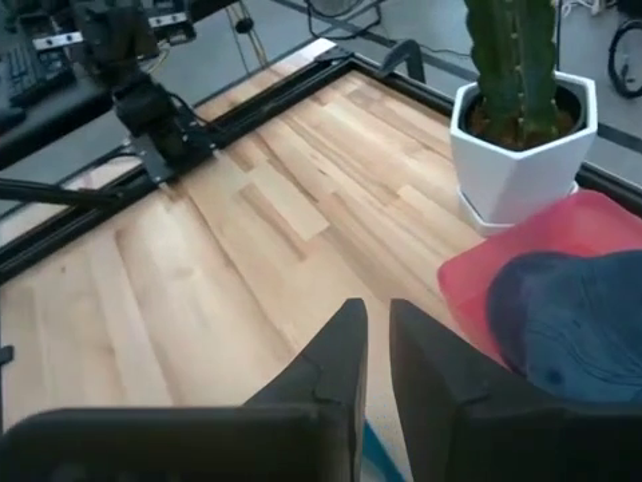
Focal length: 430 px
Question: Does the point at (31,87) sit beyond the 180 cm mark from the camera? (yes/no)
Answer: no

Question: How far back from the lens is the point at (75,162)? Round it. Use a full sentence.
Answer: The distance between the camera and the point at (75,162) comes out to 94 cm.

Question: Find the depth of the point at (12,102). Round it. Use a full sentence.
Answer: From where the picture was taken, the point at (12,102) is about 102 cm away.

